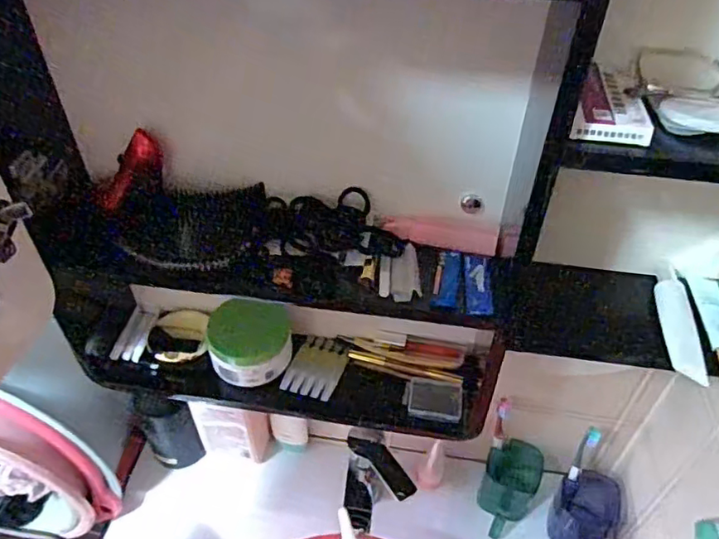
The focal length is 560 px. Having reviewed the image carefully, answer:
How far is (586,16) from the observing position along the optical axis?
31.2 centimetres

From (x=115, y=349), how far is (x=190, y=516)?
32.1 cm

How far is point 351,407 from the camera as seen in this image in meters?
0.636

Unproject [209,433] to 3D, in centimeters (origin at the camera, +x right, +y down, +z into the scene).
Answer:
(-22.6, 24.7, 85.8)

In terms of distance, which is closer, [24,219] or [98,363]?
[24,219]

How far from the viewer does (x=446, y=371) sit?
2.184 feet

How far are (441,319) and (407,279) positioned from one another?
0.159 feet

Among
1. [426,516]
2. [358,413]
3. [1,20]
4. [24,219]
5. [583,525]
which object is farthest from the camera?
[426,516]

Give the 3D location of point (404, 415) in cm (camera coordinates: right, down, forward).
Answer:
(5.1, 16.3, 63.1)

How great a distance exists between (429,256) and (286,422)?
1.473 feet

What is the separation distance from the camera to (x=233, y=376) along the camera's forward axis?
64.0 centimetres

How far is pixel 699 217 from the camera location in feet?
1.747

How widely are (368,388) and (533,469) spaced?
31.2 cm

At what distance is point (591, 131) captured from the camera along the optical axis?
1.216 ft

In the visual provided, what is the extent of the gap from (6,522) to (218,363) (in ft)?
1.689

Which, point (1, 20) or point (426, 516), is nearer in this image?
point (1, 20)

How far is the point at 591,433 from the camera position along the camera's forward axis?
72.8 centimetres

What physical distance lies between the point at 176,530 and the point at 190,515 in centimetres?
2.6

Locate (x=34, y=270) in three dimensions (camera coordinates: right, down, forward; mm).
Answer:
(-296, 1, 519)

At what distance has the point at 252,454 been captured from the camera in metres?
0.882

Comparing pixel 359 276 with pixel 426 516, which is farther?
pixel 426 516

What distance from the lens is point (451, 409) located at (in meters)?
0.634

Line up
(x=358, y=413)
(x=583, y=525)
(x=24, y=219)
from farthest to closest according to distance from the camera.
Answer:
(x=583, y=525) → (x=358, y=413) → (x=24, y=219)
